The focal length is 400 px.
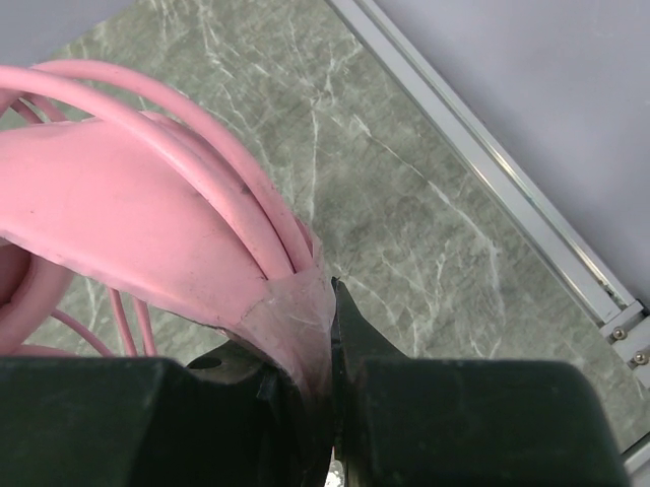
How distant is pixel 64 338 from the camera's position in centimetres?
41.0

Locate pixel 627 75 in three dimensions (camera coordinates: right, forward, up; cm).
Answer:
(21.6, 29.0, 12.2)

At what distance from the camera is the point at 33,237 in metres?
0.08

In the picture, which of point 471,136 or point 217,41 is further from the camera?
point 217,41

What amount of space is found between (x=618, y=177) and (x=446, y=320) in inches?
7.95

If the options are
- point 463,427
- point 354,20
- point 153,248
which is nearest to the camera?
point 463,427

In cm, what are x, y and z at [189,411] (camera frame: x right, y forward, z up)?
(-1.3, 3.5, -1.5)

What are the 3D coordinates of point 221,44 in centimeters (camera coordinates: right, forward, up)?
(-13.0, 46.6, 23.2)

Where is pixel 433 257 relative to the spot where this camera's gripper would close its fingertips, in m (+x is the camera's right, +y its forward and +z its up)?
(0.107, 0.257, 0.002)

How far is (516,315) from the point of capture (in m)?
0.39

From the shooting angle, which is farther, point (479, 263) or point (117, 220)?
point (479, 263)

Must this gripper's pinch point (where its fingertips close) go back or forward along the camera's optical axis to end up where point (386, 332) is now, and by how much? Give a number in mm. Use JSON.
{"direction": "forward", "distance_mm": 245}

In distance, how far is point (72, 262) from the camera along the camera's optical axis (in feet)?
0.26

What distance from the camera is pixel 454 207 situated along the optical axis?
16.33 inches

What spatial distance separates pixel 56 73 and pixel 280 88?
0.38 m

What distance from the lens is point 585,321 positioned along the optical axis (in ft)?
1.27

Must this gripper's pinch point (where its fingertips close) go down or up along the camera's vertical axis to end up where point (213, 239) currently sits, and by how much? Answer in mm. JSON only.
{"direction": "up", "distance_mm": 19}

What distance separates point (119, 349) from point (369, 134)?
344mm

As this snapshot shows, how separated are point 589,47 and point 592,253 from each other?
21.2cm

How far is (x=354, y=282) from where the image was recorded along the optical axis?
405 mm

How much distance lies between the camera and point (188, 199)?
8.6 cm

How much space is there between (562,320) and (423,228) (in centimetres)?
16.1

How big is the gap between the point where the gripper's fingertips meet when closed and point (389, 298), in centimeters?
26.2

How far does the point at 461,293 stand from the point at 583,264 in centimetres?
13.3

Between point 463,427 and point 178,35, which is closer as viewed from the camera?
point 463,427

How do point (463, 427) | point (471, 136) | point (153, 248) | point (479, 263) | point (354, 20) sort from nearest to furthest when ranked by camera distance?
point (463, 427) < point (153, 248) < point (479, 263) < point (471, 136) < point (354, 20)

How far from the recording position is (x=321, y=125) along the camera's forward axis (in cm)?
44.0
